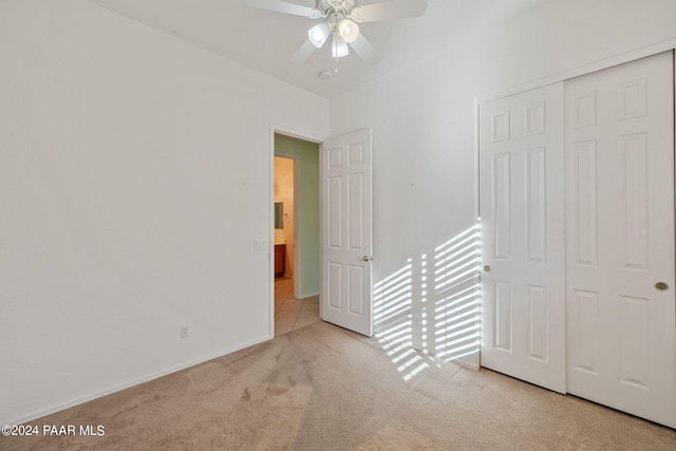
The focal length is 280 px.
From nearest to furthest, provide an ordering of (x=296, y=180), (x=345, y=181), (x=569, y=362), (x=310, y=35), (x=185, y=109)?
(x=310, y=35), (x=569, y=362), (x=185, y=109), (x=345, y=181), (x=296, y=180)

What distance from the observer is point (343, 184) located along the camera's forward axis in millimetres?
3305

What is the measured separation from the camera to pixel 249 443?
160 cm

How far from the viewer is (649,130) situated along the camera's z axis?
1.71m

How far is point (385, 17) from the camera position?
1.60m

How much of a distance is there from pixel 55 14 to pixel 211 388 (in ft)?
9.33

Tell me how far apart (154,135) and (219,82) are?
818 millimetres

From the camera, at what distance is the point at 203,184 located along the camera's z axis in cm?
257

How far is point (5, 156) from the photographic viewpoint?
1730 millimetres

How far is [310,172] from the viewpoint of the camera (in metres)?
4.77

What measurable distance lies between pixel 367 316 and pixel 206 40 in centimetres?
307

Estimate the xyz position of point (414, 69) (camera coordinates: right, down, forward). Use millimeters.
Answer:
(757, -1546, 2760)

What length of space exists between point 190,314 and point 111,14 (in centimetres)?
244

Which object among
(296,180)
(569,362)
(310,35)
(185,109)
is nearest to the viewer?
(310,35)

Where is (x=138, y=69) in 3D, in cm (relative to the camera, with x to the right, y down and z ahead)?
(-158, -124, 222)

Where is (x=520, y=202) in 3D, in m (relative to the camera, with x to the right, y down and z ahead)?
(1.43, -0.18, 2.19)

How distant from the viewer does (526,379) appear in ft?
7.08

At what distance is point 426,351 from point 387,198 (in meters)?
1.57

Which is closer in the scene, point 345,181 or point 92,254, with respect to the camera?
point 92,254

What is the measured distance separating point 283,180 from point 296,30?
160 inches

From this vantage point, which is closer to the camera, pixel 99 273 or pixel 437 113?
pixel 99 273

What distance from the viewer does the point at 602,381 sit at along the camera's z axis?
188 cm

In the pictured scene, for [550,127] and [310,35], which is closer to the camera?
[310,35]
